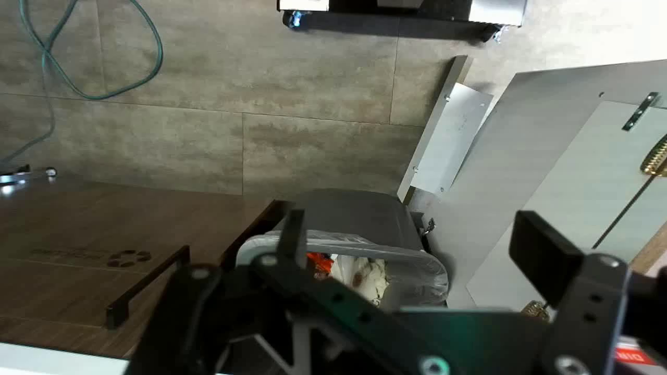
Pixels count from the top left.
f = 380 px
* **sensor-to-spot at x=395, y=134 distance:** 113.5 cm
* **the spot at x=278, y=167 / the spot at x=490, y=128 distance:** 63.3 cm
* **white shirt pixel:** not in frame
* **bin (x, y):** x=359, y=216
